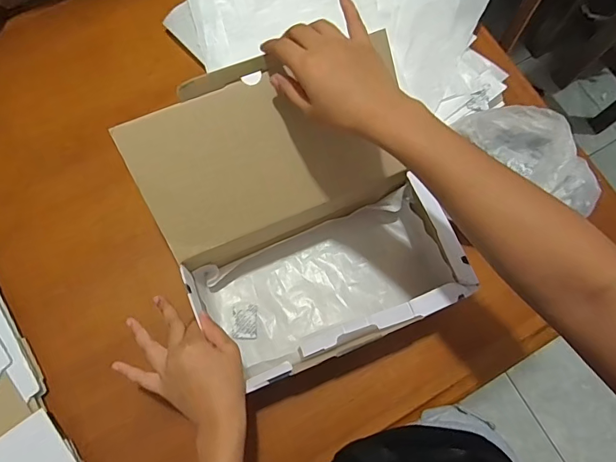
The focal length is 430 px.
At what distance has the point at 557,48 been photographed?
4.439 ft

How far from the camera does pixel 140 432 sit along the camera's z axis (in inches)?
20.19

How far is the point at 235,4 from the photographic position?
0.600m

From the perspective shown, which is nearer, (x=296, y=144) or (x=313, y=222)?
(x=296, y=144)

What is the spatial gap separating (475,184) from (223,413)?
283 mm

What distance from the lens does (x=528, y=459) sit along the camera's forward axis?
1131 millimetres

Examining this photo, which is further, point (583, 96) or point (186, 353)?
point (583, 96)

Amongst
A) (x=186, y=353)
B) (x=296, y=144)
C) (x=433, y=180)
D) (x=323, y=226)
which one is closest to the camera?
(x=433, y=180)

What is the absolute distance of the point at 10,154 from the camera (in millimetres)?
572

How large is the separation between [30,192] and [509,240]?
57.4 centimetres

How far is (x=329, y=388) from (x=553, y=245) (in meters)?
0.314

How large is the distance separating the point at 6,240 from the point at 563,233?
2.028 ft

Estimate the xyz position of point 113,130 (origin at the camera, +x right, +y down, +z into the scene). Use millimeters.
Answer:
(-176, -91, 384)

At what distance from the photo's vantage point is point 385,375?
20.08 inches

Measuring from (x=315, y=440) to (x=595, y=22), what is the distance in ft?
4.438

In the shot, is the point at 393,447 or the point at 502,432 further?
the point at 502,432

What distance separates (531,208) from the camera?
30.1cm

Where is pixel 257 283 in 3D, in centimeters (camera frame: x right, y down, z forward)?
(-6.3, 6.6, 53.3)

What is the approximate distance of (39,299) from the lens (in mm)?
532

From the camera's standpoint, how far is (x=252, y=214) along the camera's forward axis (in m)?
0.446

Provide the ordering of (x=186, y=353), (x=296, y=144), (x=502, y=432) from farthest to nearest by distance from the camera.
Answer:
(x=502, y=432) → (x=296, y=144) → (x=186, y=353)

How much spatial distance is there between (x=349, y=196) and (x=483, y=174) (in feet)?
0.565

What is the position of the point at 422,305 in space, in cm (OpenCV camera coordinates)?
(11.6, 7.6, 43.2)
